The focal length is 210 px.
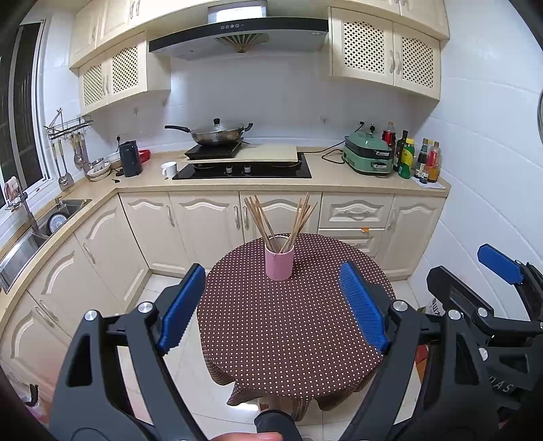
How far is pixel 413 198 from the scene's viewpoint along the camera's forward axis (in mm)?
975

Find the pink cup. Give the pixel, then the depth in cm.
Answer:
(279, 263), 55.4 cm

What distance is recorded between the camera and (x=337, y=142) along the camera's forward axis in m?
1.411

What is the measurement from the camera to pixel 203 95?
4.175 ft

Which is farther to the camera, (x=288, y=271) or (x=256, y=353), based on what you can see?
(x=288, y=271)

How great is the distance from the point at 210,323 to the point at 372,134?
4.141 feet

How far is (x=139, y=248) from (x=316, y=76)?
1.732 metres

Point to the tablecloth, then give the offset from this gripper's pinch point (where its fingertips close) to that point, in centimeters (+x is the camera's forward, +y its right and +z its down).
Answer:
[292,322], offset (33.7, 4.9, 24.7)

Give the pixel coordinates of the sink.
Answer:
(41, 227)

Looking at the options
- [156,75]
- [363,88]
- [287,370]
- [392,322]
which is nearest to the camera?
[392,322]

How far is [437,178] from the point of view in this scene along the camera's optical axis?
1033mm

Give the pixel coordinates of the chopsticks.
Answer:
(260, 217)

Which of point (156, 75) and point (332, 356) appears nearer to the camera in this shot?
point (332, 356)

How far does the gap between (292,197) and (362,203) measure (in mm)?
372

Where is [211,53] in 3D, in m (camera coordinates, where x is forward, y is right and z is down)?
(1.054, -0.403, -1.037)

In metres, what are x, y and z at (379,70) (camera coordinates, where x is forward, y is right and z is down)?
(0.864, 0.599, -0.779)

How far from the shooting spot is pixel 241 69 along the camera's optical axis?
1.173 meters

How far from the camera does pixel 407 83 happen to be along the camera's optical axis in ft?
2.856

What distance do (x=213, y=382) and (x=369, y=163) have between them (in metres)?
1.459

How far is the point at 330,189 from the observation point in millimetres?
973

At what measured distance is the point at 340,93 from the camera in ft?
4.014
